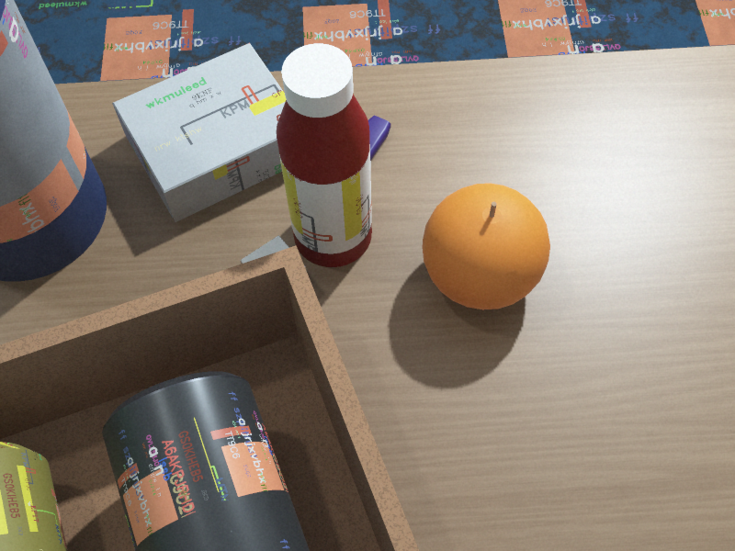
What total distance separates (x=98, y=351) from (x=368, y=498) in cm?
13.8

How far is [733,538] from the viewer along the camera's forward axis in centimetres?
41.6

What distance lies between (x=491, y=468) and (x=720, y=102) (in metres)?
0.269

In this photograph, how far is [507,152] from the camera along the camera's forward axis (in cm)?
52.3

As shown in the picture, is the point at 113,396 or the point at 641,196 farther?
the point at 641,196

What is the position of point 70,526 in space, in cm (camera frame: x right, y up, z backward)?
(-13.9, -11.8, -42.1)

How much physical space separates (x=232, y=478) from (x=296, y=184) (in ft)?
0.474

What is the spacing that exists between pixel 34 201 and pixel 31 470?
0.437 ft

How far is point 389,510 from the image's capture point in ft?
1.149

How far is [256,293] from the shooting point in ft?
1.358

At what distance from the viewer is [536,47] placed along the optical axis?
148.1 cm

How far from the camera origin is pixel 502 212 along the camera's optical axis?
43.3 cm

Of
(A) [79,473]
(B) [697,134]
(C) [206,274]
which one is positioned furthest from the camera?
(B) [697,134]

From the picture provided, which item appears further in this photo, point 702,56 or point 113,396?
point 702,56

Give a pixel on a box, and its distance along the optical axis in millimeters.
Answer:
(207,130), 495 millimeters

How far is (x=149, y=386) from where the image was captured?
1.486ft

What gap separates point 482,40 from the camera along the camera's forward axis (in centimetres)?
148.9

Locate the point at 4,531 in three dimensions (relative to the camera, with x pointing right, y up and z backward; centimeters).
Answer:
(-14.4, -10.1, -35.6)
